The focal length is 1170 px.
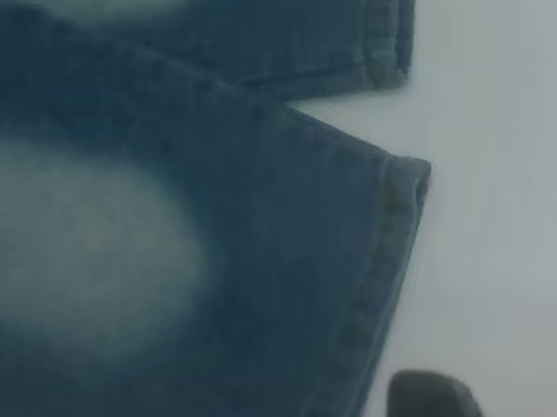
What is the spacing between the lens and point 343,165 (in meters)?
0.535

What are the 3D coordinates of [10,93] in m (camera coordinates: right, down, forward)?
(-0.132, -0.057, 0.573)

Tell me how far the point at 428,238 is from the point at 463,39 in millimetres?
120

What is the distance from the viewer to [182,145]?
54.6cm

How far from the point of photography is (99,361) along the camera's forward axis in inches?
19.07

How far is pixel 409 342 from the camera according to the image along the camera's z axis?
1.594ft

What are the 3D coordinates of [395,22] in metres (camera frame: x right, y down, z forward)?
(0.058, -0.093, 0.587)

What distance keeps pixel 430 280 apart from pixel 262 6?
181 millimetres

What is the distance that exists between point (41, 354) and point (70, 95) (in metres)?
0.142

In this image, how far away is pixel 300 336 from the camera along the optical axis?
1.594 feet

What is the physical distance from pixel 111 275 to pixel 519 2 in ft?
0.813

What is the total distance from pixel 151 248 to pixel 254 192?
5.3 centimetres

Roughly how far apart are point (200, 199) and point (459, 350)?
13.1cm

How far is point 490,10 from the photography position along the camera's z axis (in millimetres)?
591

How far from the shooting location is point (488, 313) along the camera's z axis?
49.2cm

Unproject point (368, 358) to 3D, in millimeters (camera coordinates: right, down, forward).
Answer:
(36, 60, 479)

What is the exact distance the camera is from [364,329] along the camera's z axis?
487 mm

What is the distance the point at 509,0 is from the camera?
1.949 feet
